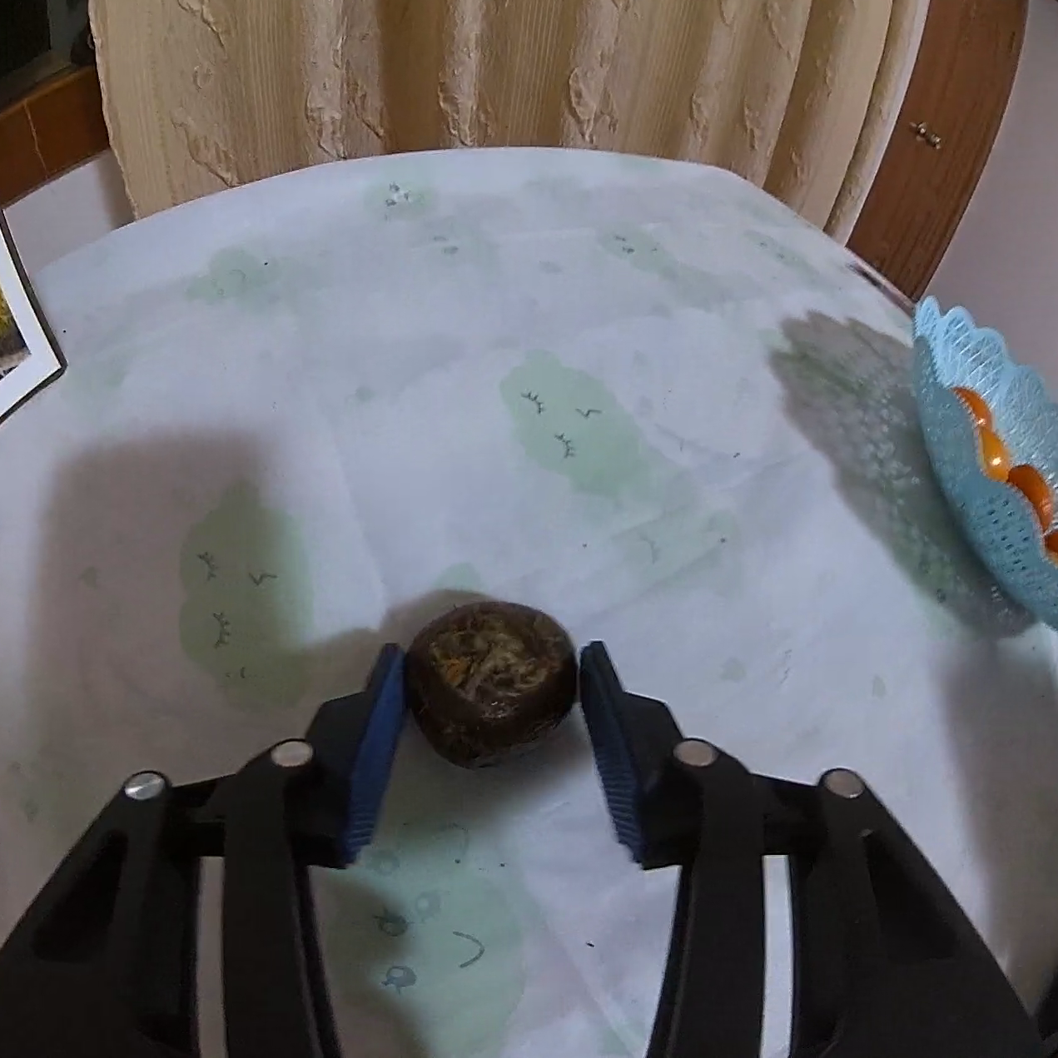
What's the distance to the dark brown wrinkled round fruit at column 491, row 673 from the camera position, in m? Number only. 0.107
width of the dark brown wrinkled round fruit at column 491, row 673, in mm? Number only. 39
